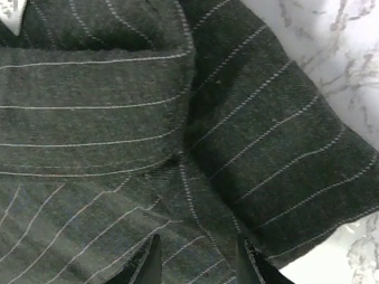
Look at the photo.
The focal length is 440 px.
How far in front of the tool tip does the folded dark shirt at (x=49, y=120) sit along the gripper's axis, ignoring sideways offset?
0.8cm
Test item: indicate whether the folded dark shirt at (x=49, y=120) is located left or right of the gripper.
[1] left
[2] right
1
